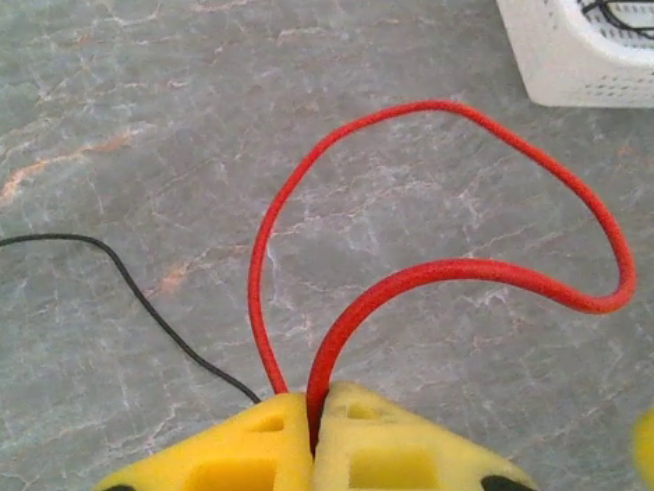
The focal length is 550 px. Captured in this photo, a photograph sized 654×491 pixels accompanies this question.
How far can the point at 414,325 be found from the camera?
13.73 inches

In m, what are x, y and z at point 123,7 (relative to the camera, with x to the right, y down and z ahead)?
(-0.149, -0.174, 0.387)

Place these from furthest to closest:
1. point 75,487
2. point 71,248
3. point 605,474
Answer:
point 605,474
point 71,248
point 75,487

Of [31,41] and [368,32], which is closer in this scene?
[31,41]

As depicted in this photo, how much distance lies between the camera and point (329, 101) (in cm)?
39.6

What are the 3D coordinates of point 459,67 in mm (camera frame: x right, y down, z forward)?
(107, -143, 435)

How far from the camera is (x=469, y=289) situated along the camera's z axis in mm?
366

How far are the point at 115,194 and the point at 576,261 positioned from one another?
0.32m

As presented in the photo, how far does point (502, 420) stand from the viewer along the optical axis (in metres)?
0.34

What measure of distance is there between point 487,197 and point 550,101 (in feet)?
0.33

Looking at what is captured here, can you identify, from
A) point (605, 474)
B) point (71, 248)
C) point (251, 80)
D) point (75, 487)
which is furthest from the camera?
point (251, 80)

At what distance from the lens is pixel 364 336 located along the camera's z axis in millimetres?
339

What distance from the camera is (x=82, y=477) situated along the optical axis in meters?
0.28

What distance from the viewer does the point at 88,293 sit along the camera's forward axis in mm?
312

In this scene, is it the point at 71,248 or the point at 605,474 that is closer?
the point at 71,248

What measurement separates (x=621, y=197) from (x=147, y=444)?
14.74 inches

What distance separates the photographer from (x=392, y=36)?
43.2 cm

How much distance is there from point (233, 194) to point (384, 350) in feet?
0.45

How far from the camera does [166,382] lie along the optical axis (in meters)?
0.30

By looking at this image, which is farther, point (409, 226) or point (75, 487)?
point (409, 226)

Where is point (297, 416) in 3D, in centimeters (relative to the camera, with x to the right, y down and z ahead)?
(-0.4, 2.5, 8.2)

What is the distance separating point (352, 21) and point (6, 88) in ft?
0.84
